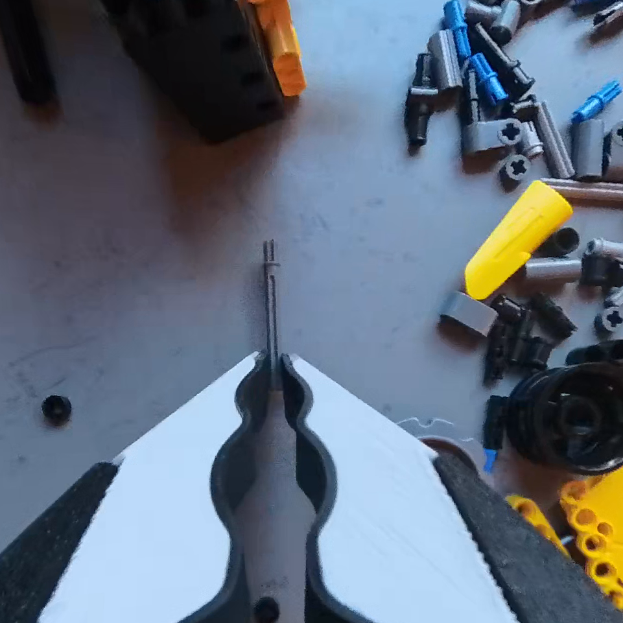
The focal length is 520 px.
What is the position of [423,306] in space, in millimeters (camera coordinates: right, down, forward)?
(33, 0, 164)

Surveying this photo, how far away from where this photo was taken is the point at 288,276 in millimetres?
163

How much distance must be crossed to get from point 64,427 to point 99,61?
0.110 meters

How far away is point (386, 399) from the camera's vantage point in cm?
15.9

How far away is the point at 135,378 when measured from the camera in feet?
0.508

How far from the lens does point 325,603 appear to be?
2.54 inches

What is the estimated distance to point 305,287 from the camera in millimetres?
163

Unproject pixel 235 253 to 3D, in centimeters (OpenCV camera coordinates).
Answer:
(-2.4, -1.6, 16.3)

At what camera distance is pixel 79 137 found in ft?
0.544

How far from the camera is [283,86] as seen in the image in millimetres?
160

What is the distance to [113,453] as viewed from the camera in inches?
5.91

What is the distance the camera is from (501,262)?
16.0 centimetres

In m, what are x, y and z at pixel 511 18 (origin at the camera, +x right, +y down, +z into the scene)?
(0.056, -0.080, 0.172)
